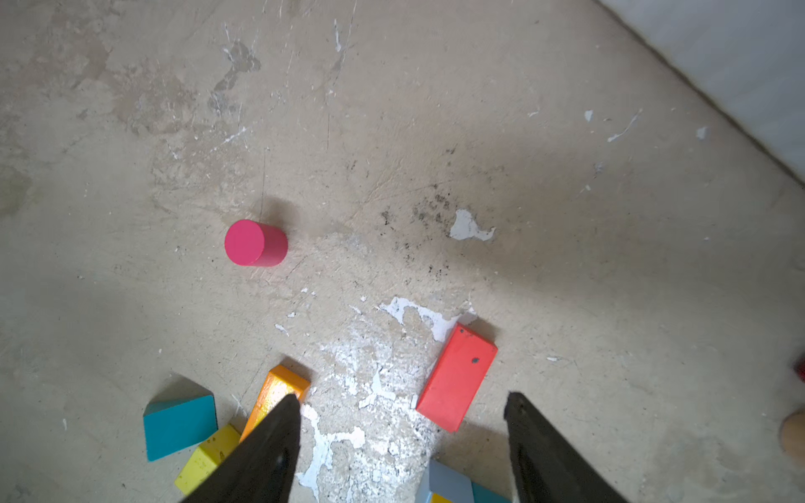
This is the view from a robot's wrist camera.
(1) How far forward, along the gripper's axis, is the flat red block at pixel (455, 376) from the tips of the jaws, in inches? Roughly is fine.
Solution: The flat red block at pixel (455, 376) lies ahead of the gripper tips, along the gripper axis, by 3 inches.
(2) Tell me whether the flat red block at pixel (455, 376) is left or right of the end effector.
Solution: In the photo, the flat red block at pixel (455, 376) is found to the right of the gripper.
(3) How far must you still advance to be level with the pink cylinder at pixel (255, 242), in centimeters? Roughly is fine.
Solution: Moving straight along its axis, the tool tip reaches the level of the pink cylinder at pixel (255, 242) after 11 centimeters.
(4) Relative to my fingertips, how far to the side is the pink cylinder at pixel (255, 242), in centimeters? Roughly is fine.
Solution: Taken left-right from the claw, the pink cylinder at pixel (255, 242) is located 10 centimeters left.
